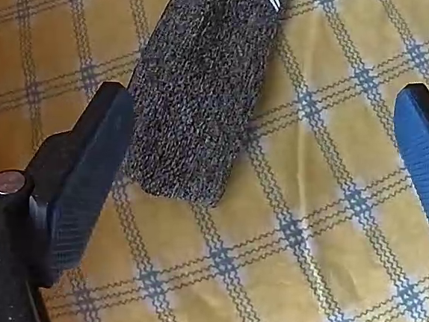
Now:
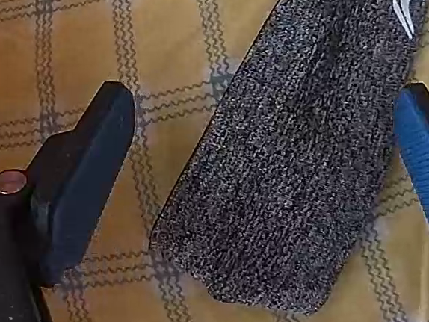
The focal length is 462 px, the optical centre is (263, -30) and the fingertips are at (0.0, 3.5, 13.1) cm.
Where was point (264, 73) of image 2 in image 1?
[168, 36]
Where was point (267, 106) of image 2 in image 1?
[171, 56]
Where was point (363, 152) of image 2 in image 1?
[239, 85]
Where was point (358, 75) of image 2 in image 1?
[236, 36]
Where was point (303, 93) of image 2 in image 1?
[195, 48]
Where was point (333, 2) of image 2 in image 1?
out of view
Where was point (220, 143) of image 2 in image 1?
[142, 82]
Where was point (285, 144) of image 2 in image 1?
[183, 80]
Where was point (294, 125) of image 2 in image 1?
[189, 68]
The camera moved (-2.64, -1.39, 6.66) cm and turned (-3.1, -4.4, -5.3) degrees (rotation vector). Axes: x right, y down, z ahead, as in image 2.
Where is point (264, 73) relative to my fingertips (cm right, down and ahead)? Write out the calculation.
In image 1: (168, 36)
Lens distortion: small
Without the rotation = (168, 36) rotated by (3.1, 4.4, 5.3) degrees = (200, 3)
Shift in y = 3 - 73 = -70 px
Pixels from centre = 3 - (-30) = 33 px
Depth = (focal length * move down - pixels from centre * move ahead) / shift = (462 * (-1.39) - 33 * 6.66) / (-70) = (-642.18 - 219.78) / (-70) = -861.96 / (-70) = 12.3 cm
Right of the camera = (x - centre x) * depth / focal length = (264 - 263) * 12.3 / 462 = 0.0 cm
Down from the camera = (y - centre y) * depth / focal length = (73 - (-30)) * 12.3 / 462 = 2.7 cm
Offset = (right, down, depth) - fingertips = (0.0, 2.7, 12.3) - (0.0, 3.5, 13.1) = (0.0, -0.8, -0.8) cm
Between the fingers? yes
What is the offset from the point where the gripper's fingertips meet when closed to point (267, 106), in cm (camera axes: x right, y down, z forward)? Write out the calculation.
In image 1: (171, 56)
Lens distortion: small
Without the rotation = (171, 56) rotated by (3.1, 4.4, 5.3) degrees = (202, 22)
Shift in y = 22 - 106 = -84 px
Pixels from centre = 22 - (-30) = 52 px
Depth = (focal length * move down - pixels from centre * move ahead) / shift = (462 * (-1.39) - 52 * 6.66) / (-84) = (-642.18 - 346.32) / (-84) = -988.5 / (-84) = 11.8 cm
Right of the camera = (x - centre x) * depth / focal length = (267 - 263) * 11.8 / 462 = 0.1 cm
Down from the camera = (y - centre y) * depth / focal length = (106 - (-30)) * 11.8 / 462 = 3.5 cm
Offset = (right, down, depth) - fingertips = (0.1, 3.5, 11.8) - (0.0, 3.5, 13.1) = (0.1, 0.0, -1.3) cm
Between the fingers? yes
